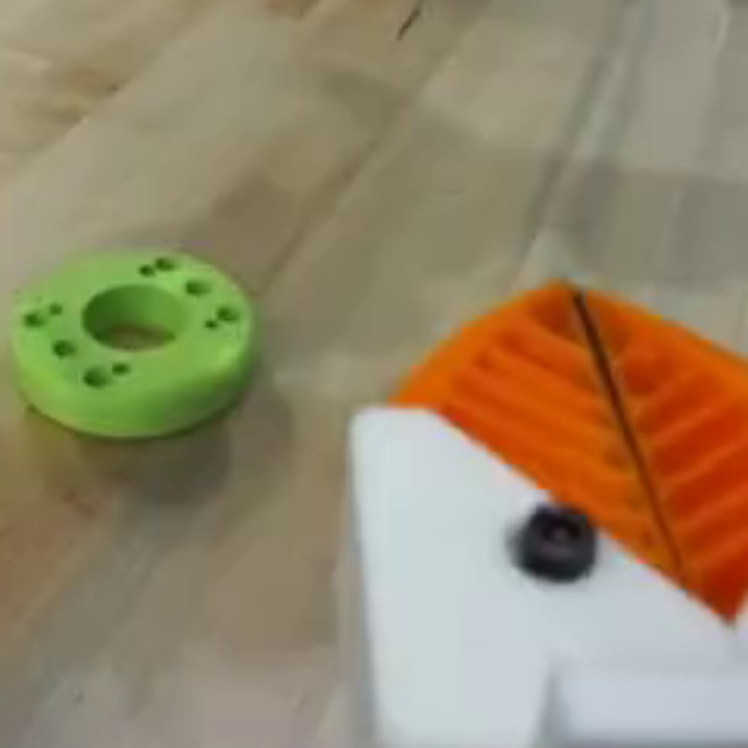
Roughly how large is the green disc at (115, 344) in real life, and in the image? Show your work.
Real size ~ 8.5 cm
Edge pixels: (10, 344), (254, 344)
Size in the image = 254 - 10 = 244 px
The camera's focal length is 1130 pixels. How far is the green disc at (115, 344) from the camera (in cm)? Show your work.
Distance from the camera = focal length * real size / size in the image = 1130 * 8.5 / 244 = 39.4 cm
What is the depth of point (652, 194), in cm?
54.7
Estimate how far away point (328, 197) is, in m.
0.522
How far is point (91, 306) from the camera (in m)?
0.418
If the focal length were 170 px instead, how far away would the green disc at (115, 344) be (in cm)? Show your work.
Distance from the camera = focal length * real size / size in the image = 170 * 8.5 / 244 = 5.9 cm
